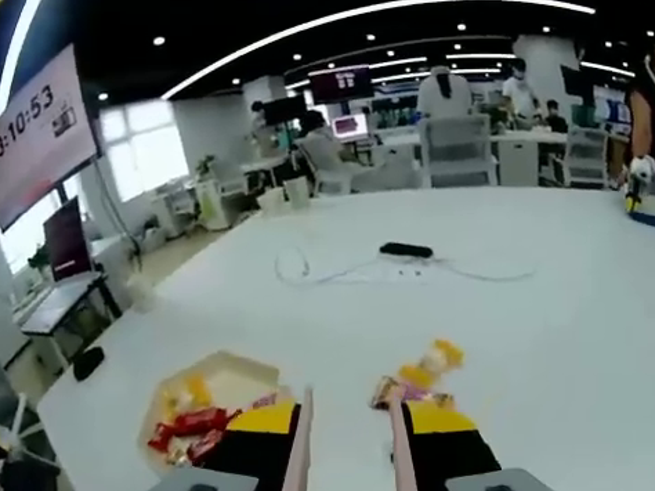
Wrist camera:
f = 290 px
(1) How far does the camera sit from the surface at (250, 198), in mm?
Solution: The camera is 4116 mm from the surface at (250, 198).
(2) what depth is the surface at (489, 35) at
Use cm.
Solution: About 378.6 cm from the camera.
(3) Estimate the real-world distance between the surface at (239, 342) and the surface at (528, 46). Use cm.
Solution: Around 590.6 cm, point to point.
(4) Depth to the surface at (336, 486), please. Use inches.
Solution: It's 8.1 in away.
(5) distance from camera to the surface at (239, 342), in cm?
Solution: It's about 44.4 cm away.
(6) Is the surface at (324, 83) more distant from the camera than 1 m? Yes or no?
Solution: yes
